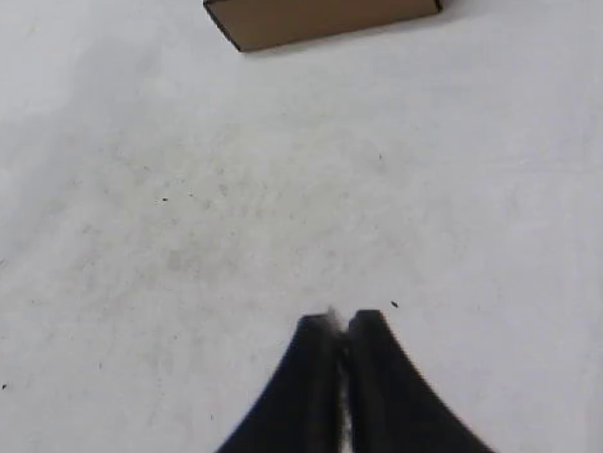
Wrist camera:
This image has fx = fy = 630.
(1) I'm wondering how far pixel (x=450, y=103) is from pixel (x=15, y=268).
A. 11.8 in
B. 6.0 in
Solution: A.
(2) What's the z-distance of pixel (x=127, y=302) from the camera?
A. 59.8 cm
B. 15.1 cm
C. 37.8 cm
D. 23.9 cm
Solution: C.
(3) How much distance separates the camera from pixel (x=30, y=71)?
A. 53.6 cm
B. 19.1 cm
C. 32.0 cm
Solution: A.
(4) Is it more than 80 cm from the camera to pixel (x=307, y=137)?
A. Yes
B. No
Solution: B.
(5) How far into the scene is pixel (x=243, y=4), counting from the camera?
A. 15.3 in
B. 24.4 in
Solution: A.
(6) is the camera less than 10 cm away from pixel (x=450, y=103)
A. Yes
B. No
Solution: B.
